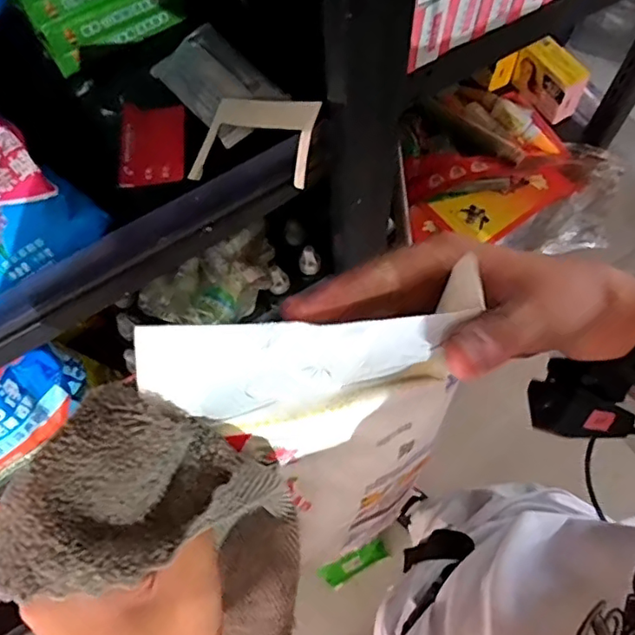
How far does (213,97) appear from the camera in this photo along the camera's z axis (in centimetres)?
48.5

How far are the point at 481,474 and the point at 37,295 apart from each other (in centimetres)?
132.8

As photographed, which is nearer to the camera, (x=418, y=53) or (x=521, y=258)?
(x=521, y=258)

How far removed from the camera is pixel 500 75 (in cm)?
78.7

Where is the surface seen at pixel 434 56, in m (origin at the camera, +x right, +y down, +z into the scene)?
(0.096, -0.214, 0.467)

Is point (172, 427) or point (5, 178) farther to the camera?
point (5, 178)

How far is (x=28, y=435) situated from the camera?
0.597m

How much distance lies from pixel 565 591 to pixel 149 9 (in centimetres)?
57.3

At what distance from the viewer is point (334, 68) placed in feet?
1.310

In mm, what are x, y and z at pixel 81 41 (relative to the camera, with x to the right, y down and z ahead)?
(-211, -247, 507)

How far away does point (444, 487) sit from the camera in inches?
60.23

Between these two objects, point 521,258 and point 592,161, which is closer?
point 521,258

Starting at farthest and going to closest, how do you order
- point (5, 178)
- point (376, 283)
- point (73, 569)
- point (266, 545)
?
point (5, 178), point (266, 545), point (376, 283), point (73, 569)

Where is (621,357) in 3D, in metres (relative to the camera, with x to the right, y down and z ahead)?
(0.170, 0.023, 0.317)

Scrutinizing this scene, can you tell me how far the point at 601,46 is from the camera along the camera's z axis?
2.022m

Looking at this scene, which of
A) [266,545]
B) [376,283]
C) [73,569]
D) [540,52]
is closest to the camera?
[73,569]

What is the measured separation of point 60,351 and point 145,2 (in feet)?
1.175

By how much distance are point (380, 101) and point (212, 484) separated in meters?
0.337

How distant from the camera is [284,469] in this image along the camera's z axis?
26.4 cm

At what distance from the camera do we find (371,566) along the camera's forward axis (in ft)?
4.659

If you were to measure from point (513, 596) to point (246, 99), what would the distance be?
0.427m

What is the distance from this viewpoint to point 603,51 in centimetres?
202.6

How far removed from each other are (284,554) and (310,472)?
42mm
